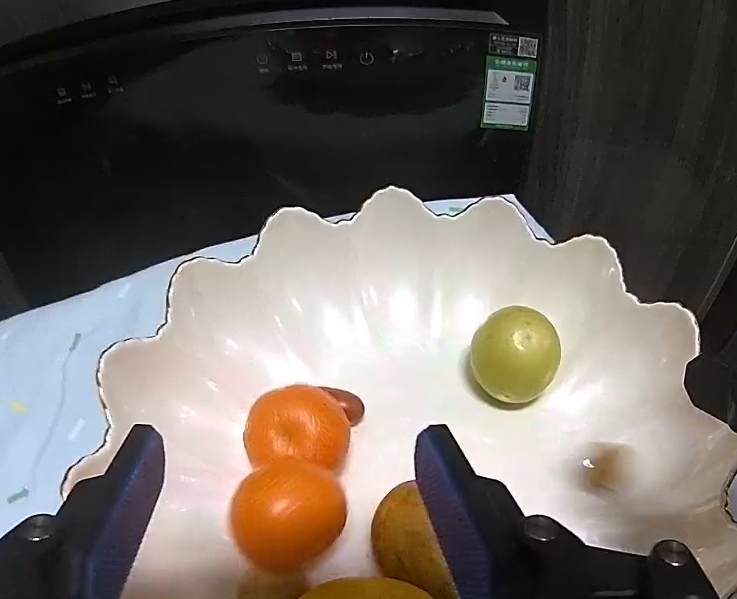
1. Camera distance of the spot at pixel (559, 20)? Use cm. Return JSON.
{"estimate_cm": 32.8}
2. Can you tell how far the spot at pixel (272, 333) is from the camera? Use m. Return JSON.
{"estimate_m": 0.250}
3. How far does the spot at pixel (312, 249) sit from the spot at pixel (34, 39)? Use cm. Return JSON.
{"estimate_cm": 32.7}
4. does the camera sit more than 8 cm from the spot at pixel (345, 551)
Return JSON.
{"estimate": true}
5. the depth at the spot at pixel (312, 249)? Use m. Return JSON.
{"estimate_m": 0.263}
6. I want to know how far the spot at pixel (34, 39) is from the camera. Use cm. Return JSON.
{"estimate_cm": 30.5}
